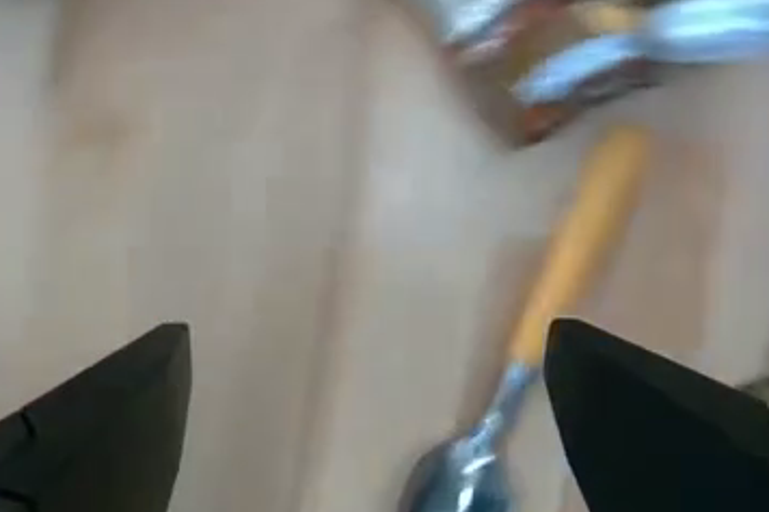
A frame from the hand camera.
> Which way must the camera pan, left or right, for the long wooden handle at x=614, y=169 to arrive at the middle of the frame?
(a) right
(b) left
a
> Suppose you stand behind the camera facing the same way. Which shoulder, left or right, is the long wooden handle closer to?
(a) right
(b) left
a
